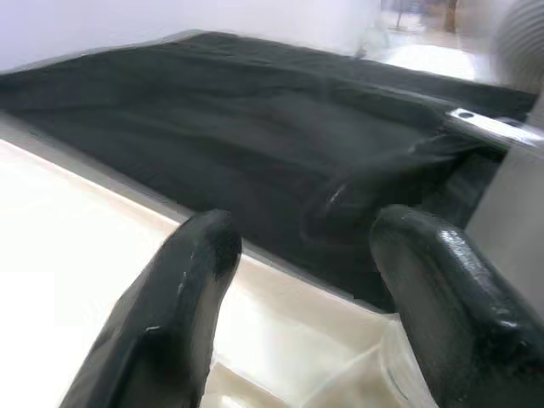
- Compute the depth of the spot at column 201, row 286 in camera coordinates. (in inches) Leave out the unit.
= 2.6
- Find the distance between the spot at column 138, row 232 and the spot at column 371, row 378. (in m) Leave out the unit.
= 0.180
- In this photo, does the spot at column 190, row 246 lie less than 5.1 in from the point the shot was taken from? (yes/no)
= Yes.
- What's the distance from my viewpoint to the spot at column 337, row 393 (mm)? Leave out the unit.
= 158
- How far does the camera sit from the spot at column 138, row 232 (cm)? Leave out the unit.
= 24.9
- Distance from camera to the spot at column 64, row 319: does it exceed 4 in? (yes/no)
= Yes.
